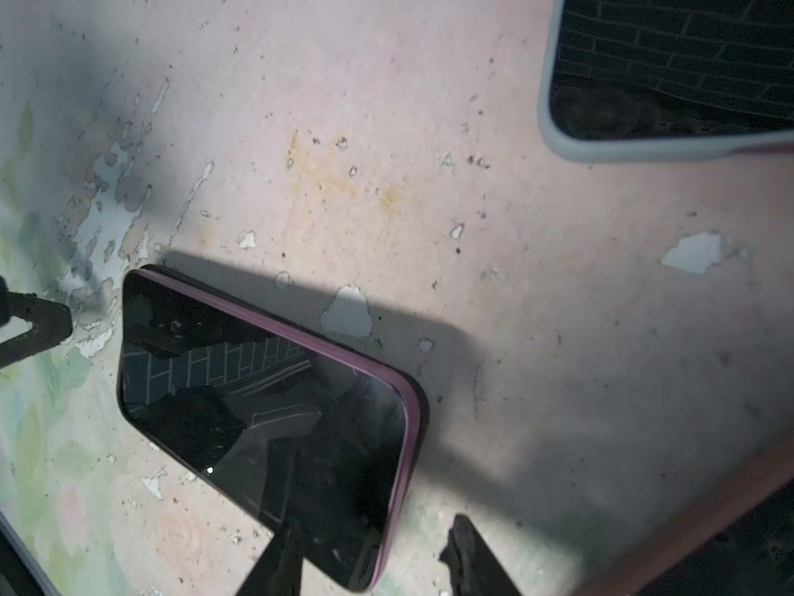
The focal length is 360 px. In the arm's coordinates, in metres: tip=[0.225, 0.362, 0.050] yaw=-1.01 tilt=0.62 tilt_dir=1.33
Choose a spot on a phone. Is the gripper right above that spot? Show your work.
Phone: at (260, 405)
Going straight down, the gripper lands at: (391, 505)
Offset right in the image ≈ -0.051 m
Offset up in the image ≈ 0.024 m
Image right, in the arm's axes = (cos(yaw), sin(yaw)) = (cos(-1.01), sin(-1.01)) = (0.532, -0.847)
Image up, in the arm's axes = (-sin(yaw), cos(yaw)) = (0.847, 0.532)
Move = offset right × image right + offset up × image up = -0.051 × (0.532, -0.847) + 0.024 × (0.847, 0.532) = (-0.007, 0.056) m
Target = tip + move = (0.225, 0.362) + (-0.007, 0.056) = (0.218, 0.418) m
Length of the move = √((-0.007)² + 0.056²) = 0.056 m
Lined up (within 0.02 m)? 0.056 ≥ 0.02, so no
